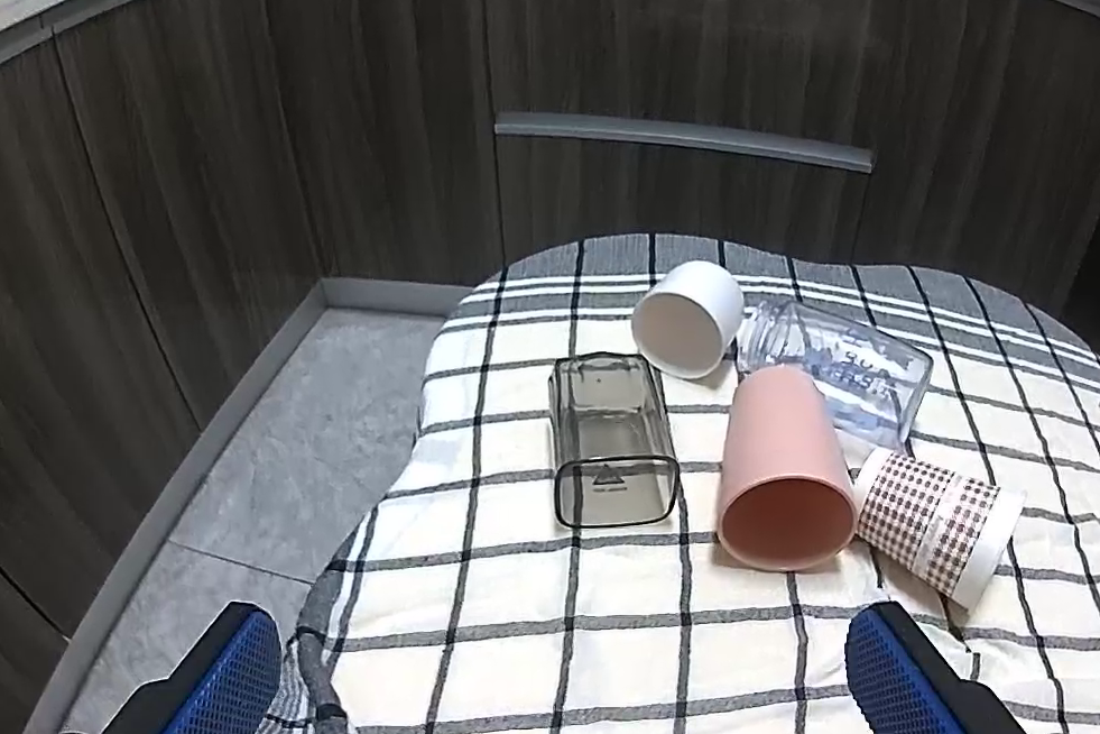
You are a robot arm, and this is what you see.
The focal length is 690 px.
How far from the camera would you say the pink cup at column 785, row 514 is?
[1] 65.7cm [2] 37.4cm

2

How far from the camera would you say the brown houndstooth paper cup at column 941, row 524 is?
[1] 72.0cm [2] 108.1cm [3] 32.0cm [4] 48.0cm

3

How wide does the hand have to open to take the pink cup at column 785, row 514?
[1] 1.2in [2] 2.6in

2

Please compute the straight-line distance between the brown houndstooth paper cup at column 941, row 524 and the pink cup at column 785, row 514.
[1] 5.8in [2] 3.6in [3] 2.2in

2

